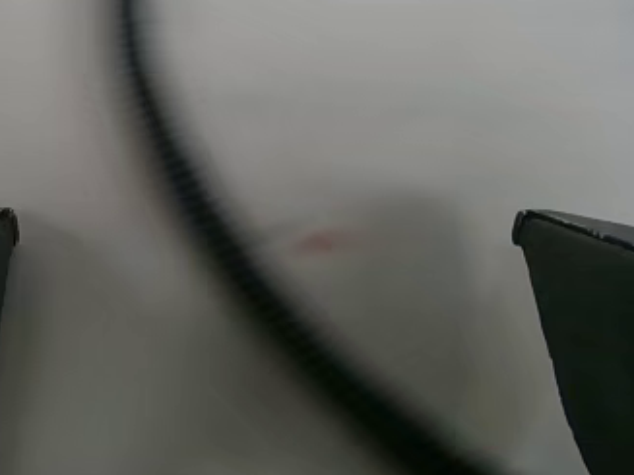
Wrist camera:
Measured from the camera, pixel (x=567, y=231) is 9.5 cm away.
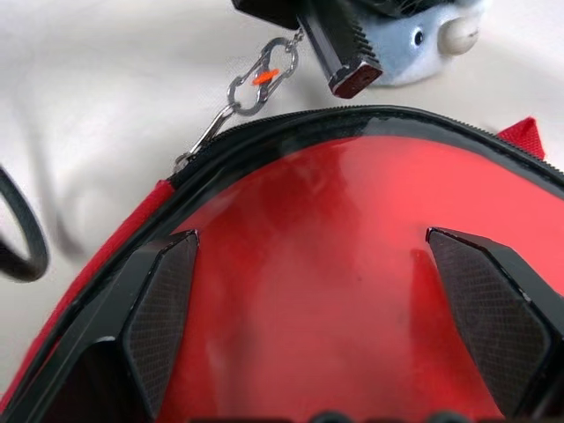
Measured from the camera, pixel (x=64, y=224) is 12.0 cm away.
